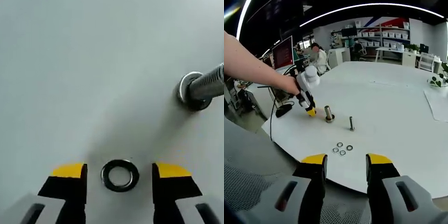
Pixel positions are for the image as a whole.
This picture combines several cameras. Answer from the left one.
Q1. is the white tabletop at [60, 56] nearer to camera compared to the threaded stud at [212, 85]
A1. No

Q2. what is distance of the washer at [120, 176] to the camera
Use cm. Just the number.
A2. 13.5

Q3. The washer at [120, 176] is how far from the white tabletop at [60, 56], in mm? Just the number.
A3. 143

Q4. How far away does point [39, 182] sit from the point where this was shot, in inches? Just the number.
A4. 5.6

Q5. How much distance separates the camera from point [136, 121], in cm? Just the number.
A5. 13.7

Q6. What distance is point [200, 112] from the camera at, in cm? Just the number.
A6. 13.0

